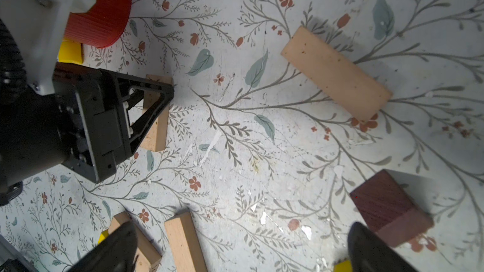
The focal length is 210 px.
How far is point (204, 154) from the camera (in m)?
0.212
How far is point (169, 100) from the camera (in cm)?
22.0
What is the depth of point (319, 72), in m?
0.150
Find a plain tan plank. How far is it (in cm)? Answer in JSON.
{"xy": [341, 79], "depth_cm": 14.4}
